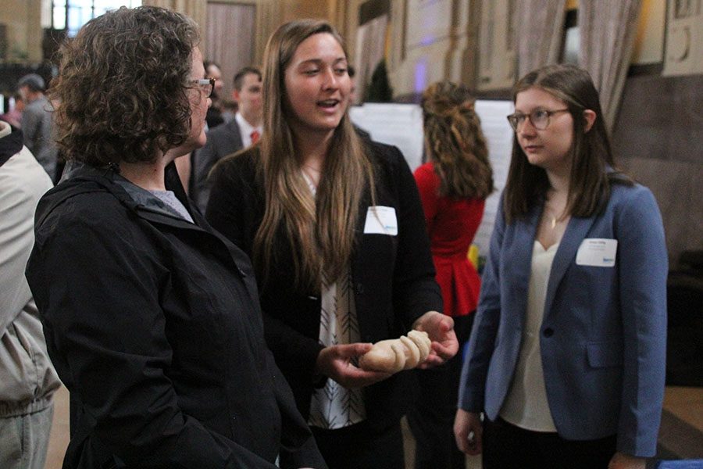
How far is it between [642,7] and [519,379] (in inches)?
187

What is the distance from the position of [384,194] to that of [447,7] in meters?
8.40

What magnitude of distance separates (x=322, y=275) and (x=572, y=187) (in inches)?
29.3

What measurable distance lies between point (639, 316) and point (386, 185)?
2.45ft

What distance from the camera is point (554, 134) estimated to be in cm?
236

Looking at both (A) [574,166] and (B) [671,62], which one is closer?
(A) [574,166]

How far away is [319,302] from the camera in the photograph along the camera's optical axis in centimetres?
223

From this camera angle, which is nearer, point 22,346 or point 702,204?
point 22,346

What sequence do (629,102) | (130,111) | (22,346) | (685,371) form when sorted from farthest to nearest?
(629,102), (685,371), (22,346), (130,111)

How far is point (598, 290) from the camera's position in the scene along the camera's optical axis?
7.44ft

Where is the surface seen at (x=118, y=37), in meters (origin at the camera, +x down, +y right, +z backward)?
(-0.33, -0.39, -1.43)

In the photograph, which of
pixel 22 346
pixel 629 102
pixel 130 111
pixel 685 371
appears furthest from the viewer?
pixel 629 102

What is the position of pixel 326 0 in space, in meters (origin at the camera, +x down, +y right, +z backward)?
(-2.26, -0.24, -8.26)

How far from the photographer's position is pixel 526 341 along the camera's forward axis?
95.5 inches

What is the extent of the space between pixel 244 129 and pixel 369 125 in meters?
1.58

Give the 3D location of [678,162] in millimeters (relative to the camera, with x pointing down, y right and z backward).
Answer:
(-482, 2180, -5691)

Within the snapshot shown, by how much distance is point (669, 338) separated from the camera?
5102 mm

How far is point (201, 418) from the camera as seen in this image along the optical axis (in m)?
1.43

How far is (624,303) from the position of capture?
2240 millimetres

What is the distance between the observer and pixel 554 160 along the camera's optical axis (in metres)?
2.41

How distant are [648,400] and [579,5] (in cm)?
530

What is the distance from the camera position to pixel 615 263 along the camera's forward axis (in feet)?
7.41

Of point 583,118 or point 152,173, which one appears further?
point 583,118
